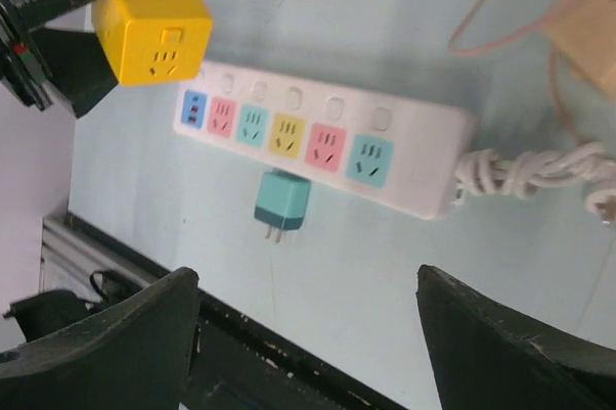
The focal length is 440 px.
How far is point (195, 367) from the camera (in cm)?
50.7
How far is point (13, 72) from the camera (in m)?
0.26
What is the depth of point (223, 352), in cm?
47.8
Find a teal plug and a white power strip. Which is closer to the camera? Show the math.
Teal plug: at (284, 188), depth: about 38.3 cm
White power strip: at (376, 144), depth: about 32.4 cm
Comparison: 32.4 < 38.3
Closer to the camera: white power strip
